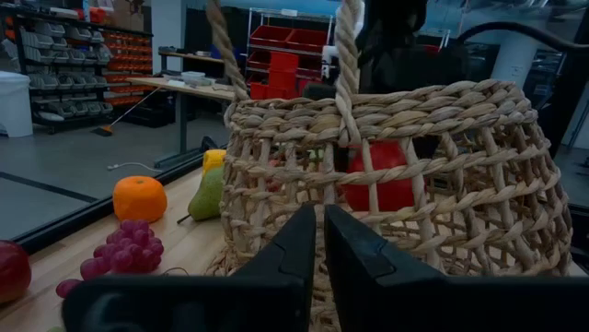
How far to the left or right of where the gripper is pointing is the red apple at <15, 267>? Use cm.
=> 27.9 cm to the left
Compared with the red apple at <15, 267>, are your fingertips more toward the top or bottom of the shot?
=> top
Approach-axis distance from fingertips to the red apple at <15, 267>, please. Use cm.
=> around 13.4 cm
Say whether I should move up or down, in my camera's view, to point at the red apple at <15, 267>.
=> down
